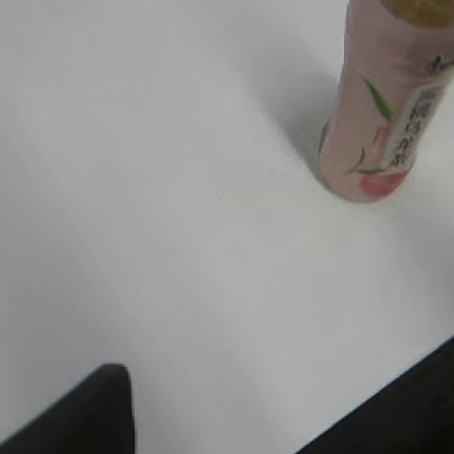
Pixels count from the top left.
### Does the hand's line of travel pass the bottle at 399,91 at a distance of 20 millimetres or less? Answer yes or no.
no

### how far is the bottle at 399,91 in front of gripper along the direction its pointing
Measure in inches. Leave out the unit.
7.6

